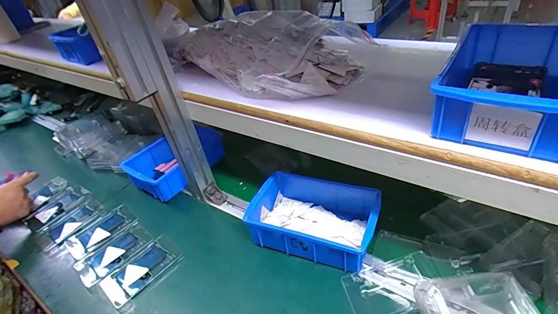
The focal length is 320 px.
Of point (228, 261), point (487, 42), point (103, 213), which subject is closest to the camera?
point (487, 42)

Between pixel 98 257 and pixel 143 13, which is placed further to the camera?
pixel 98 257

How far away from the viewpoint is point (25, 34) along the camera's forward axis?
118.5 centimetres

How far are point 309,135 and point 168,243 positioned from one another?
0.344 meters

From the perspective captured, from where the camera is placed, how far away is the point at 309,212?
57.7 cm

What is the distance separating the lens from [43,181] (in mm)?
770

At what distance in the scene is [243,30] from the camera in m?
0.544

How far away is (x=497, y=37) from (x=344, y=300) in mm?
406

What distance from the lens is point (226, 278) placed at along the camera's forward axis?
1.689 ft

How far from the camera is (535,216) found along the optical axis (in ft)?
1.046

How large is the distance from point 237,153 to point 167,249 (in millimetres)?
275

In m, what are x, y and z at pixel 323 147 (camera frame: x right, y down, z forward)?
(0.061, -0.013, 0.437)

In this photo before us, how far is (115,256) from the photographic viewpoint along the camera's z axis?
581 millimetres

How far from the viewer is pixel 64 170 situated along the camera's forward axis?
87.7cm

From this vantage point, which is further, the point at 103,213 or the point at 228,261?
the point at 103,213

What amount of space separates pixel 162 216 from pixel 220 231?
13.0 centimetres

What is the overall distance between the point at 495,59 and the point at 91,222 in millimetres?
752

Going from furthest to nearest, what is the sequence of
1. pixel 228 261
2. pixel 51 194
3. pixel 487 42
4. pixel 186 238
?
pixel 51 194, pixel 186 238, pixel 228 261, pixel 487 42

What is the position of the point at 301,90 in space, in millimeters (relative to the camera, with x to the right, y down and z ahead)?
(32, -94, 451)

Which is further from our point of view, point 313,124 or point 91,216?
point 91,216

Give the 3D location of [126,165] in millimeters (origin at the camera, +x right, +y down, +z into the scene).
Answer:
(-334, 19, 704)

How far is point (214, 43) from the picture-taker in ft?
1.783

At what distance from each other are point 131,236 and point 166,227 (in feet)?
0.212
